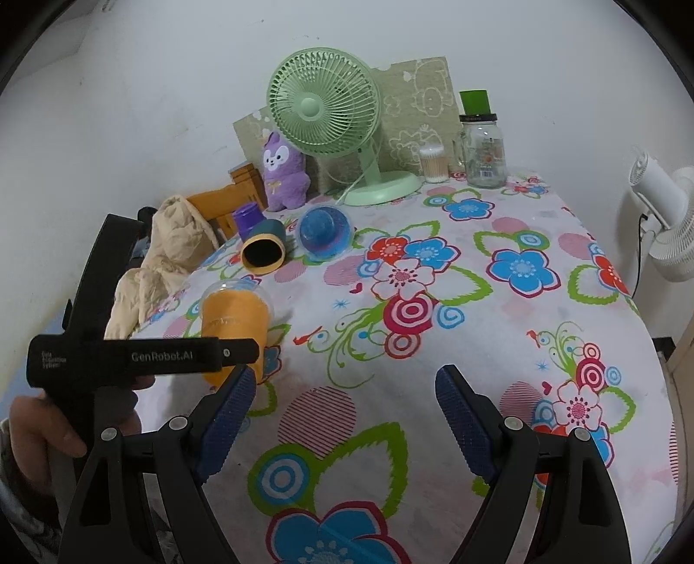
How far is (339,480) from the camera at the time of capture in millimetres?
137

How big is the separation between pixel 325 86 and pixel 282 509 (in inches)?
20.30

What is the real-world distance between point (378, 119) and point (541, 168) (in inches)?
16.08

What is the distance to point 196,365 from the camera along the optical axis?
0.129 m

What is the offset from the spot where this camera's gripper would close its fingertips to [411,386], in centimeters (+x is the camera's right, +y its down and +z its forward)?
(4.6, 2.7, 4.7)

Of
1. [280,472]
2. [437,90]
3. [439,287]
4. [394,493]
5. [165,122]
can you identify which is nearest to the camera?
[394,493]

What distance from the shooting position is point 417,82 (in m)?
0.428

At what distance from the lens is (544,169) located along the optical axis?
0.440 metres

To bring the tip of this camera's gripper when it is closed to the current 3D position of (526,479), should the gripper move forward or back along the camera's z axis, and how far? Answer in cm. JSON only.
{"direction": "back", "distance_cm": 8.5}

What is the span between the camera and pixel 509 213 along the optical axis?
1.057 feet

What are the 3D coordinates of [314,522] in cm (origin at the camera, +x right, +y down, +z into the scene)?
(-1.8, 13.4, 11.6)

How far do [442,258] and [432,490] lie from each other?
23.5cm

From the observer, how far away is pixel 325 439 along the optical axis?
16.3cm

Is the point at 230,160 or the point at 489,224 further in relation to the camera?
the point at 230,160

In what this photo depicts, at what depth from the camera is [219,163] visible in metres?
0.720

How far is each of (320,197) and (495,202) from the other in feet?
1.381

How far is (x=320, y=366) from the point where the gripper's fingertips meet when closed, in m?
0.093

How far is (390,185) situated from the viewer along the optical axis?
1.595 feet

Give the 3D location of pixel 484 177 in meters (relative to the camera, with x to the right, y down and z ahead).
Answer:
(0.252, -0.217, 0.401)

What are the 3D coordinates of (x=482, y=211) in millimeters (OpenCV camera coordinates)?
(206, -128, 347)

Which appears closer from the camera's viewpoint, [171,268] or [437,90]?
[437,90]

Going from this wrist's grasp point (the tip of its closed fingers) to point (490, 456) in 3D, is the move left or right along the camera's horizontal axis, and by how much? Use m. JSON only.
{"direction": "right", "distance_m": 0.042}

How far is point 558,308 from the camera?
0.177 metres

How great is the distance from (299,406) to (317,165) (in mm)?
628

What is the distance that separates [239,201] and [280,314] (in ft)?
1.988

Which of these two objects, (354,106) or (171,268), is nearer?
(354,106)

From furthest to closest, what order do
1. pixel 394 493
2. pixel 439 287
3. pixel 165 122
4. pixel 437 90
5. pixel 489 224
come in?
pixel 165 122, pixel 437 90, pixel 489 224, pixel 439 287, pixel 394 493
